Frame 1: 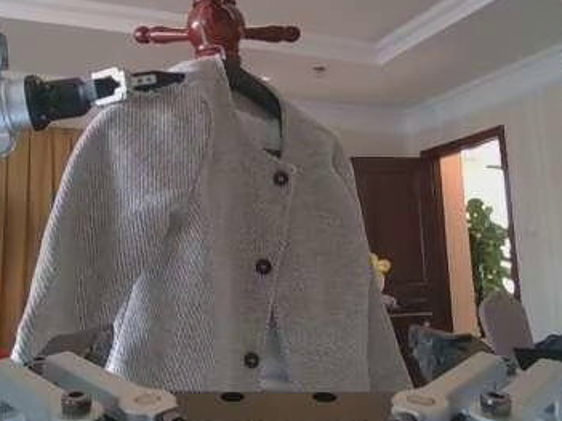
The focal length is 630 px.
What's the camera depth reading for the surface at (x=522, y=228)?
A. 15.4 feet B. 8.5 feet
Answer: A
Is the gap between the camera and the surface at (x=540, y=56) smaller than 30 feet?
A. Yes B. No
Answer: A
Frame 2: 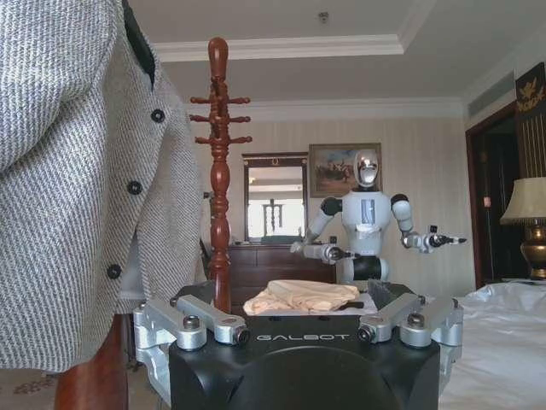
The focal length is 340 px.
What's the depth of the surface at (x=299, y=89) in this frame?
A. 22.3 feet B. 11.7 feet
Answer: B
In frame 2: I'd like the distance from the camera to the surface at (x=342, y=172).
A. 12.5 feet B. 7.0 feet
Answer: A
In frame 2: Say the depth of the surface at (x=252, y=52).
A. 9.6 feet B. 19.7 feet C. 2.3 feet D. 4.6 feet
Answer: A
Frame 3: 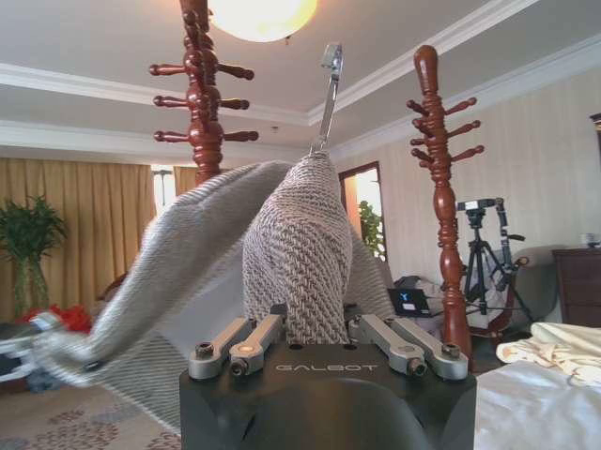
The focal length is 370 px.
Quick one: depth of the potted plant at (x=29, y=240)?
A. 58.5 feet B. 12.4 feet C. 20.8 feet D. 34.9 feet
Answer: B
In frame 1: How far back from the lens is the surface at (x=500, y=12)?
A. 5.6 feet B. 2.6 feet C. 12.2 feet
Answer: C
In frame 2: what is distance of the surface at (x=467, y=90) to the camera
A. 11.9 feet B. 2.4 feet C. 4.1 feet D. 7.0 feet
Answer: A
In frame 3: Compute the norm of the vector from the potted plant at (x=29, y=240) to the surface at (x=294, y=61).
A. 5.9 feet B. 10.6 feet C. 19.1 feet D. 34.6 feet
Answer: B
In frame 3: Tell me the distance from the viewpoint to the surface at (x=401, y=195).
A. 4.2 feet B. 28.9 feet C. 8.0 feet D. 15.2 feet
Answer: D
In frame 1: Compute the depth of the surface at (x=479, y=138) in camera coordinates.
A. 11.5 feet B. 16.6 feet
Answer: B
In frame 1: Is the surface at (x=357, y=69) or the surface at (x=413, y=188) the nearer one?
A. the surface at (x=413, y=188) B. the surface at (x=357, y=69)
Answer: B
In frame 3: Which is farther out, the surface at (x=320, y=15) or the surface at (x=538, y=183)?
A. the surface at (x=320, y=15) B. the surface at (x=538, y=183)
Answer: B
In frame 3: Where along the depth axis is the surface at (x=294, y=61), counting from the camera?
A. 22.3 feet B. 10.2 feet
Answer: B
